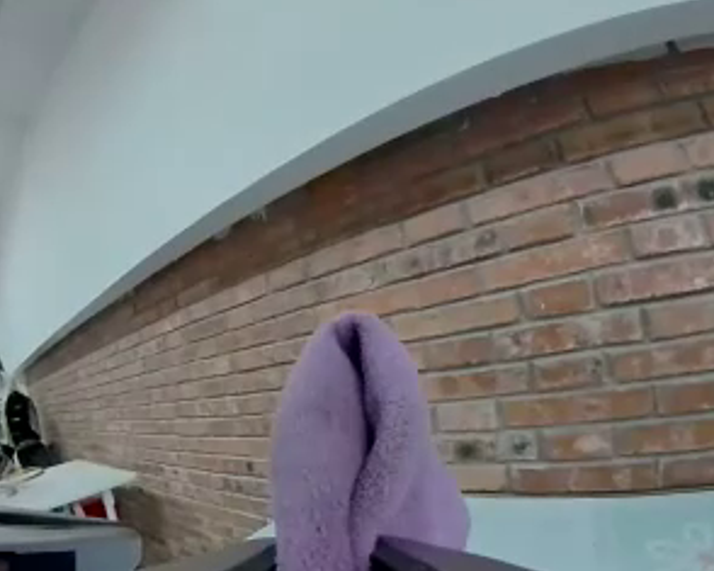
Q: how far the cloth seen at (348, 467) from the spot at (503, 470)
Answer in cm. Digits only.
A: 58.7
Q: closer to camera: the spot at (343, 550) or the spot at (397, 61)?
A: spot at (343, 550)
Q: From the camera, how far is the cloth seen at (348, 467)? Answer in cm. Digits only.
A: 9.4
Q: Along the viewing direction, how far away is the spot at (503, 470)? Answer in cm. Digits only.
A: 55.4
